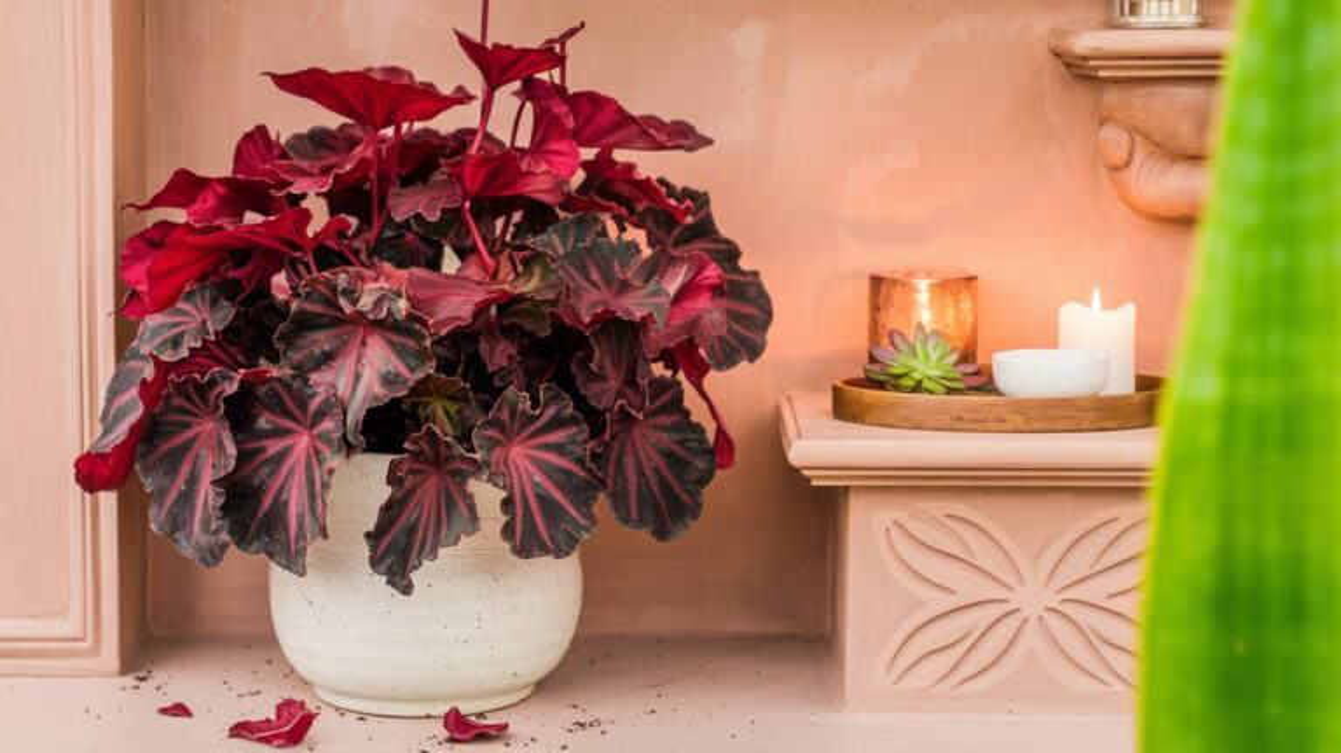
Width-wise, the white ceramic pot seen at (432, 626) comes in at 0.25 m.
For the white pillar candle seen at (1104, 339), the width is 0.07 m.
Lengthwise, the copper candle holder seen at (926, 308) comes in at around 0.10 m.
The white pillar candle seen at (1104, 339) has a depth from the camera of 2.18 m.
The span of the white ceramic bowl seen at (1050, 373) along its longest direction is 0.10 m.
